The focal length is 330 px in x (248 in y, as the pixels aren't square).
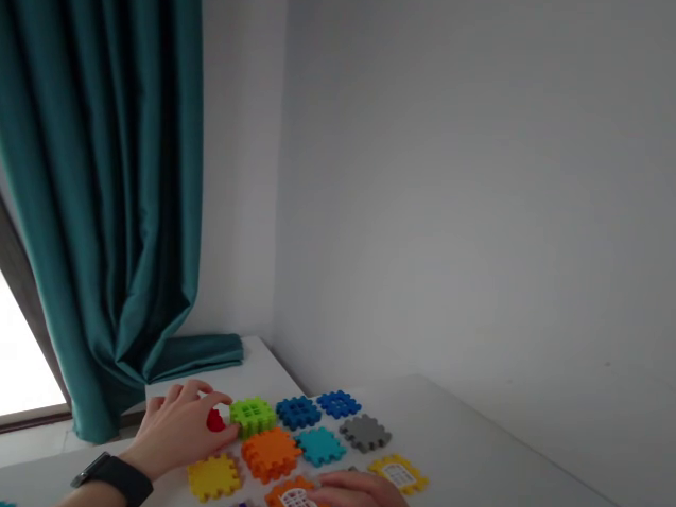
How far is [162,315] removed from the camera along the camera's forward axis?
904 millimetres

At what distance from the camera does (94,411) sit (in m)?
0.776

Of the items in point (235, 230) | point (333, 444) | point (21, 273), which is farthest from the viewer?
point (235, 230)

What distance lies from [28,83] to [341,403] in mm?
824

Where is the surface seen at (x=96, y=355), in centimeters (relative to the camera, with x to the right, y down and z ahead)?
(-64.5, 35.9, 73.2)

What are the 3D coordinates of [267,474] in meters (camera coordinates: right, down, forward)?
(-0.073, 0.332, 0.320)

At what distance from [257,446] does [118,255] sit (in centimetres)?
62.4

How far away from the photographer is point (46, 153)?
0.529m

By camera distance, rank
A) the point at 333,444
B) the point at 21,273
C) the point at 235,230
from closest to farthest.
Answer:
the point at 333,444
the point at 21,273
the point at 235,230

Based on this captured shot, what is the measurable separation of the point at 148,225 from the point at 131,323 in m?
0.325

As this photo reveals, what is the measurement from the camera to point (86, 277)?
634mm

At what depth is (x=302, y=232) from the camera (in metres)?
1.119

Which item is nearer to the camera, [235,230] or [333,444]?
[333,444]

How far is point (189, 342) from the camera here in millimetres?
996

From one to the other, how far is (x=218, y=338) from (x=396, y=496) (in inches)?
36.86

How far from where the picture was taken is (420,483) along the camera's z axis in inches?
13.98

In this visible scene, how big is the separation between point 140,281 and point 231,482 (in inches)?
22.59

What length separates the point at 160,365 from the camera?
0.845 metres

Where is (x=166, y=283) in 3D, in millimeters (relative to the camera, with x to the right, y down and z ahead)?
(-475, 104, 849)

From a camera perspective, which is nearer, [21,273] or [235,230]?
[21,273]

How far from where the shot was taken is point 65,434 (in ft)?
3.057

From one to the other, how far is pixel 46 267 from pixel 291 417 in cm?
62.9
